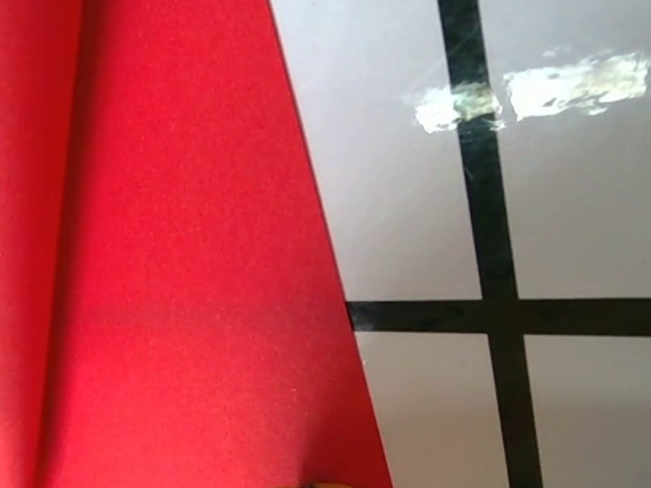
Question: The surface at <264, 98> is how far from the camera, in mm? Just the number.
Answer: 76

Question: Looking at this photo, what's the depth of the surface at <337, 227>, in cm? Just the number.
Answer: 8

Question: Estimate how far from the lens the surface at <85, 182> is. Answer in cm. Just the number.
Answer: 10

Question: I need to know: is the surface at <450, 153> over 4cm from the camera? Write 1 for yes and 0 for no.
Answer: 1

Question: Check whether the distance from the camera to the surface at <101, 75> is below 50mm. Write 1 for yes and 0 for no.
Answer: 0

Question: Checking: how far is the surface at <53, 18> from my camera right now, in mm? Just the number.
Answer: 76

